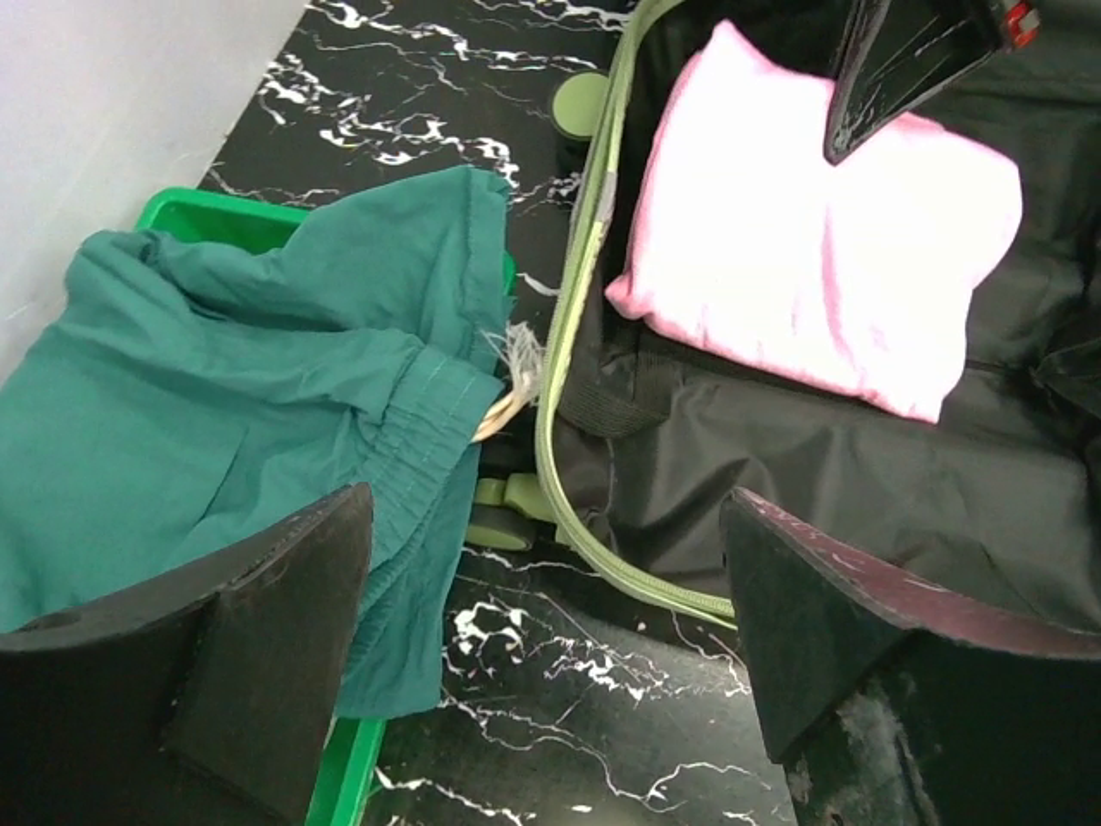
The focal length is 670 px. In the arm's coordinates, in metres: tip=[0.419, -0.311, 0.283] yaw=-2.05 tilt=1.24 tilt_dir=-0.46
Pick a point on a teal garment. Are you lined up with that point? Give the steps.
Teal garment: at (212, 386)
Going straight down, the gripper lands at: (575, 614)
Offset right in the image ≈ -0.176 m
Offset up in the image ≈ 0.099 m
Image right, in the arm's axes = (cos(yaw), sin(yaw)) = (cos(-2.05), sin(-2.05)) = (-0.461, -0.887)
Image up, in the arm's axes = (-sin(yaw), cos(yaw)) = (0.887, -0.461)
Move = offset right × image right + offset up × image up = -0.176 × (-0.461, -0.887) + 0.099 × (0.887, -0.461) = (0.169, 0.110) m
New position = tip + move = (0.419, -0.311) + (0.169, 0.110) = (0.588, -0.201) m
Length of the move = √(0.169² + 0.110²) = 0.202 m
Lined up (within 0.02 m)? 0.202 ≥ 0.02, so no
